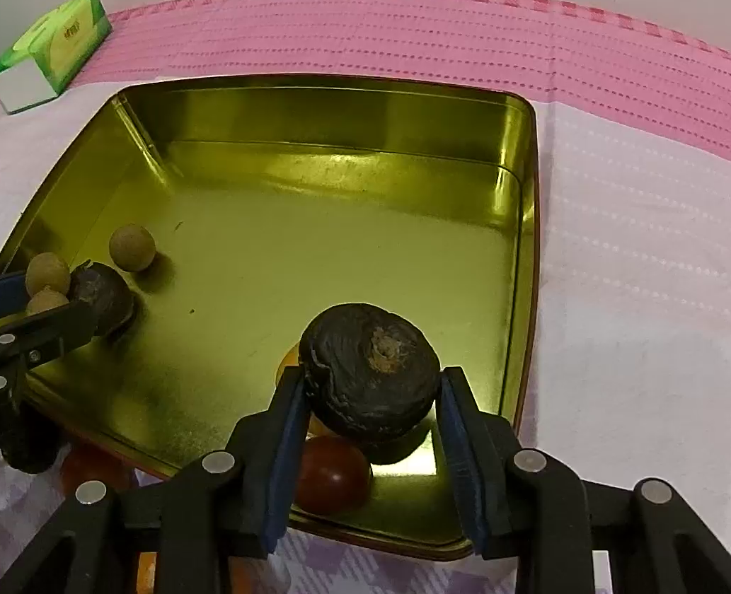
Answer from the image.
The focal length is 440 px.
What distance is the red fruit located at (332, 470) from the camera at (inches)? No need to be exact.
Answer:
5 in
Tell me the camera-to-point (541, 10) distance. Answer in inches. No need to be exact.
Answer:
11 in
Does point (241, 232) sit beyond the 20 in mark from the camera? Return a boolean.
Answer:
False
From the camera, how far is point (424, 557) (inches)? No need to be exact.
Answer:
4 in
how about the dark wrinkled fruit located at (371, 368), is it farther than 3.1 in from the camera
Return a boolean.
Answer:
True
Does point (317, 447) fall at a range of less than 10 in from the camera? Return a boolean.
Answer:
True
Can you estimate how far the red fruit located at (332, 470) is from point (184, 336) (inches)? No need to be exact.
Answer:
4 in
